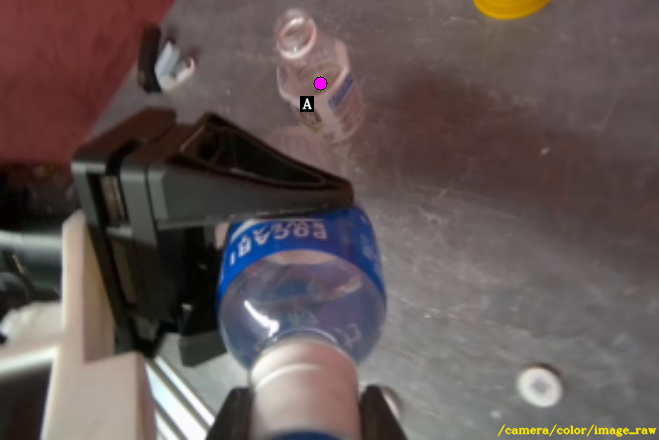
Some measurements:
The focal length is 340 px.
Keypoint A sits 268 mm from the camera.
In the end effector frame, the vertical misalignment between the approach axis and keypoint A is 53 mm up.
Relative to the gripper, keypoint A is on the right.
